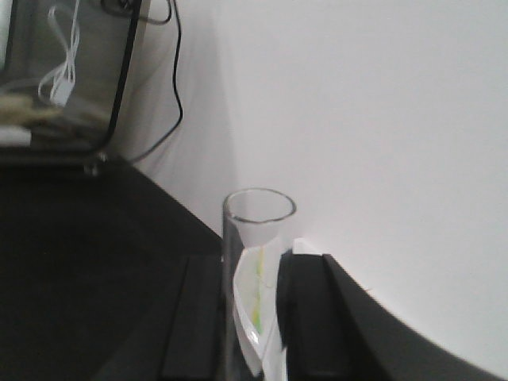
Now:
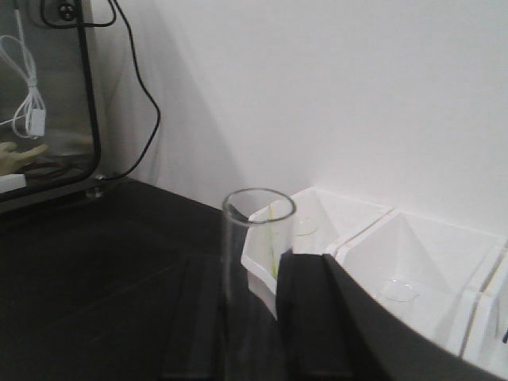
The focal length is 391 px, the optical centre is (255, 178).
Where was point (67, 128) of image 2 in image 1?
[90, 101]
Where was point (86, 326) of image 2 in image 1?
[44, 309]
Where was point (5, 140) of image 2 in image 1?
[23, 93]
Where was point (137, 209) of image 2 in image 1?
[128, 200]
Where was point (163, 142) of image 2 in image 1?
[175, 144]
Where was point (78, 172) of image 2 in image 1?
[84, 145]
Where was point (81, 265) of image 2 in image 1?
[58, 242]
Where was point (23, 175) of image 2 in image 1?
[29, 132]
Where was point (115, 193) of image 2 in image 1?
[112, 175]
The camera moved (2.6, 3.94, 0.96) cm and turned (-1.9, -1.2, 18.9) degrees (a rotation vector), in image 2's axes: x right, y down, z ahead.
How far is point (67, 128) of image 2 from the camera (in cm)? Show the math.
Match in image 1: (90, 101)
Lens distortion: small
Without the rotation = (90, 101) rotated by (1.9, 1.2, -18.9) degrees = (81, 145)
Shift in y = 145 − 128 = 17 px
Pixels from centre = 145 − 178 = -33 px
Depth = (focal length × move down − pixels from centre × move ahead) / shift = (391 × 3.94 − (-33) × 0.96) / 17 = (1540.54 − (-31.68)) / 17 = 1572.22 / 17 = 92.5 cm
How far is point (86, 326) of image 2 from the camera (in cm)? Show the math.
Match in image 1: (44, 309)
Lens distortion: small
Without the rotation = (44, 309) rotated by (1.9, 1.2, -18.9) degrees = (107, 352)
Shift in y = 352 − 326 = 26 px
Pixels from centre = 352 − 178 = 174 px
Depth = (focal length × move down − pixels from centre × move ahead) / shift = (391 × 3.94 − 174 × 0.96) / 26 = (1540.54 − 167.04) / 26 = 1373.5 / 26 = 52.8 cm
